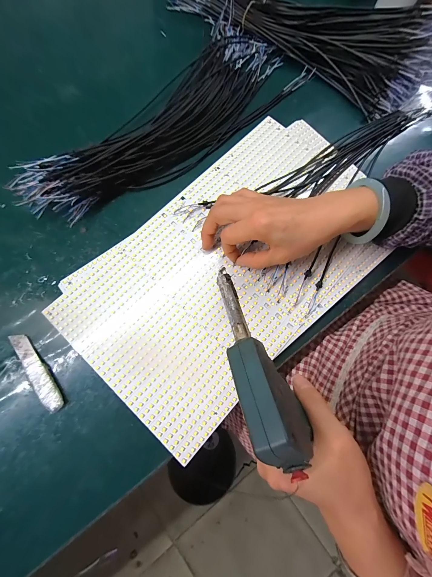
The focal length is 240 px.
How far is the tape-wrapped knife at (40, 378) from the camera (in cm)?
28.4
